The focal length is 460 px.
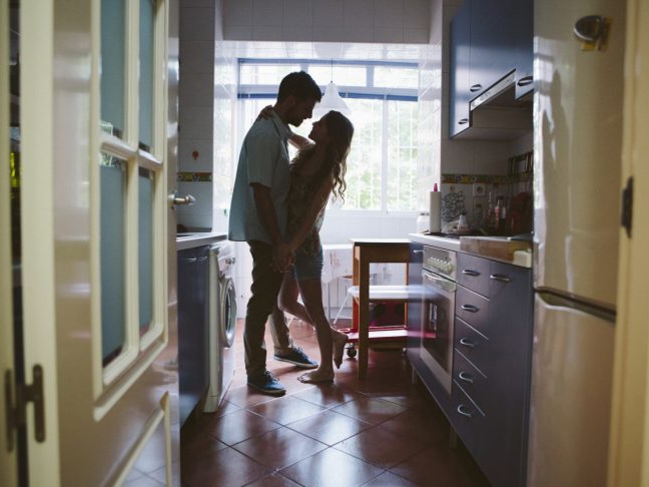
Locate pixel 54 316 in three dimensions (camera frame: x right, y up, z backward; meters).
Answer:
(-0.29, -0.08, -0.50)

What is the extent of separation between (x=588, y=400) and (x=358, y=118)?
14.8 ft

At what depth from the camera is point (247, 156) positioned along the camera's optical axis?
2316 mm

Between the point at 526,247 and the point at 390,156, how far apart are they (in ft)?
13.3

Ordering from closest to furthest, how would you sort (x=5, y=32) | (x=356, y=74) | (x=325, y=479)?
(x=5, y=32) < (x=325, y=479) < (x=356, y=74)

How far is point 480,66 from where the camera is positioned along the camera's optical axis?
2.39 m

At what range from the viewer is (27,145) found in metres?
0.48

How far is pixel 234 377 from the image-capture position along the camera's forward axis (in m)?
2.82

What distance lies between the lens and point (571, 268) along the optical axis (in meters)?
0.98

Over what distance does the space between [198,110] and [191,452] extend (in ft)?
6.68

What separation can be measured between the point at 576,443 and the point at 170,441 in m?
0.87

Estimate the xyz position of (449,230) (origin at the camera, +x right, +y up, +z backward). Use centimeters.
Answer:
(74, 7, -275)

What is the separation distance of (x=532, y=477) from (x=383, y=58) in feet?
11.0

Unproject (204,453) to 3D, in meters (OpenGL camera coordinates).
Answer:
(-0.48, -0.84, -1.85)

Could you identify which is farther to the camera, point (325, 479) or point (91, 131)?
point (325, 479)

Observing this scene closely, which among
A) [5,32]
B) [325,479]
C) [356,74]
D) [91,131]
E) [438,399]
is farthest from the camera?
[356,74]

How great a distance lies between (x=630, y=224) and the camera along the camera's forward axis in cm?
65

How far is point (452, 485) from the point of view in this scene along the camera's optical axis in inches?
64.8

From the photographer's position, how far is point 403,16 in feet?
11.0

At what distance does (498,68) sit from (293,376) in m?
2.02

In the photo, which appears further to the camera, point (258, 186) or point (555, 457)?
point (258, 186)

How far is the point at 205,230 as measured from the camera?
117 inches

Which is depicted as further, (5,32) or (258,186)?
(258,186)
